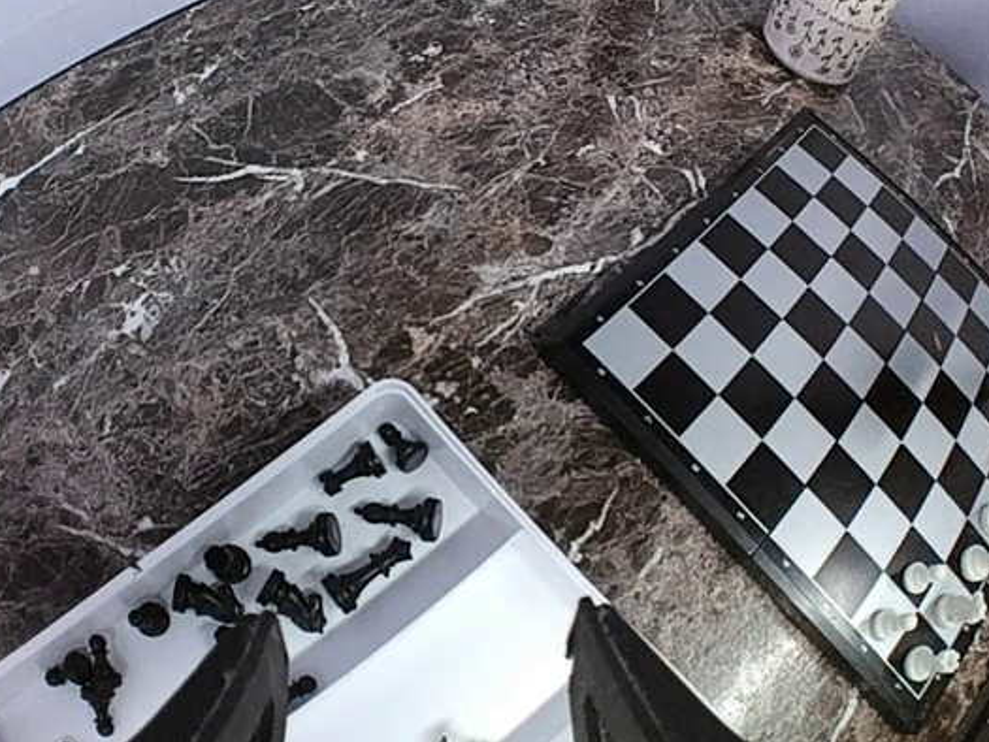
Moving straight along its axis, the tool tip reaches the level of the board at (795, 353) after 19.6 cm.
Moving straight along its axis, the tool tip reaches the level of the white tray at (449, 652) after 9.9 cm.
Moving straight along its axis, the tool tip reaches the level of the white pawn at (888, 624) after 7.6 cm.
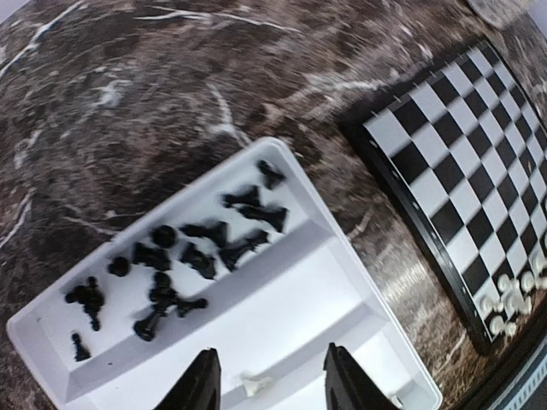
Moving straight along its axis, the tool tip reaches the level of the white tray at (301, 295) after 11.2 cm.
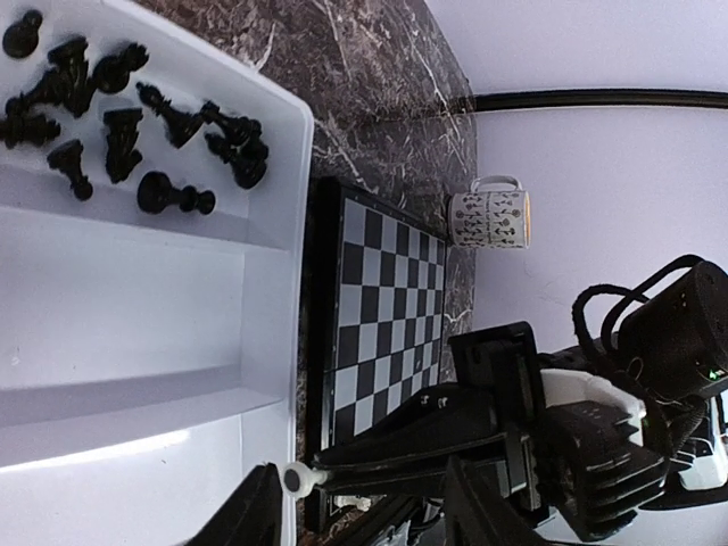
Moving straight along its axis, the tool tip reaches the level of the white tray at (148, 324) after 7.6 cm.
